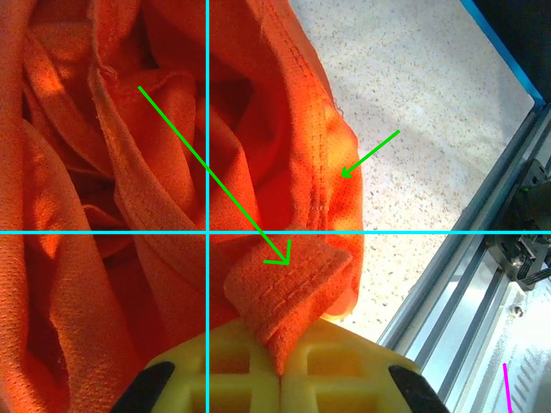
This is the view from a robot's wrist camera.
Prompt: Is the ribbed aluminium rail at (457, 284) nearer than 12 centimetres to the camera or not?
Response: No.

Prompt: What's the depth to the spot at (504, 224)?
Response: 35.1 centimetres.

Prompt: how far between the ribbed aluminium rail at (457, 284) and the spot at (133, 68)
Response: 30.1 centimetres.

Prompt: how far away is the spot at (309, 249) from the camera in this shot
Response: 7.2 centimetres.

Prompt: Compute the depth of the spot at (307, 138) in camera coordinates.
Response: 11.4 centimetres.

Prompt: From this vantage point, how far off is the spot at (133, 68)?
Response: 17.4 centimetres.

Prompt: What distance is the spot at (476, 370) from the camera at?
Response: 27.0 centimetres.

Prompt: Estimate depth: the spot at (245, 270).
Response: 6.9 centimetres.

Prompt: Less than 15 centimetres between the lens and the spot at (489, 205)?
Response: No.

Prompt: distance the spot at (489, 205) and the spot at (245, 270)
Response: 38.1 centimetres.

